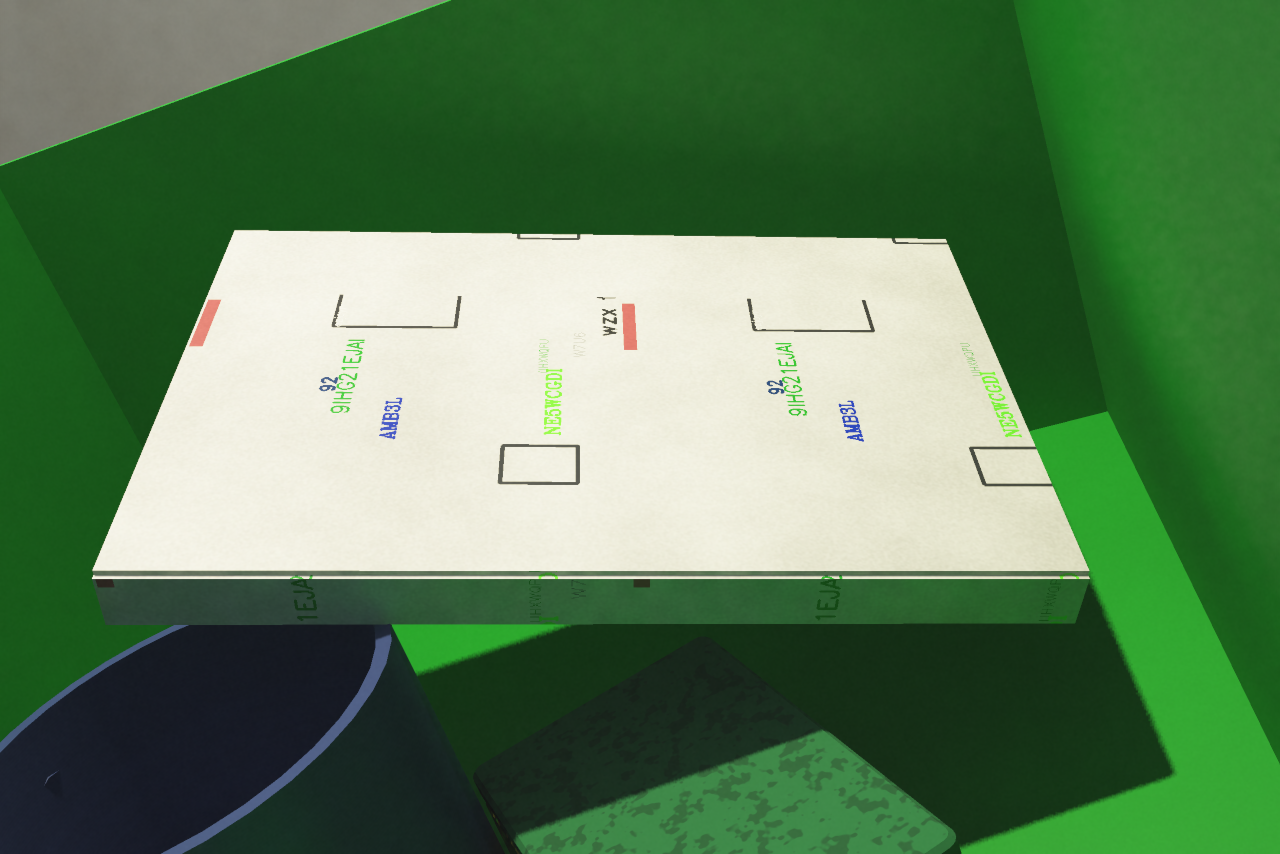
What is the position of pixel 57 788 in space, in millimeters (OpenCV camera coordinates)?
(-113, 70, 259)

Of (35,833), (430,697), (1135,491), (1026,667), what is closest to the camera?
(35,833)

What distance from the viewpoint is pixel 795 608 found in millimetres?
242

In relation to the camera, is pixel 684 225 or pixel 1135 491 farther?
pixel 684 225

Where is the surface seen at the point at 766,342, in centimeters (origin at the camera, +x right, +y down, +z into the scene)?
(2.8, -1.9, 29.6)

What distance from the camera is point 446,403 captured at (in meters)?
0.274

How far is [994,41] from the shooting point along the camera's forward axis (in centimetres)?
34.4

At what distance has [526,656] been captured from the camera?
14.68 inches

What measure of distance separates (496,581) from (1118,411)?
0.197m

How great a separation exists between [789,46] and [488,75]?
0.082m

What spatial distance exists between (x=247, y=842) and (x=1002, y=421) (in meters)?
0.166

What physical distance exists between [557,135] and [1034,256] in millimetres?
136

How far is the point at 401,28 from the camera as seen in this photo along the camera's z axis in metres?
0.359

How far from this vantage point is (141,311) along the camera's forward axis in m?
0.405

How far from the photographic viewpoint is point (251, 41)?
2728mm

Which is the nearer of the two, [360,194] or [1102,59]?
[1102,59]

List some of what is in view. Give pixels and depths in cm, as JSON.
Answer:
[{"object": "book", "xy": [588, 440], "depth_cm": 26.6}]

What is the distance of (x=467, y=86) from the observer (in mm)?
364
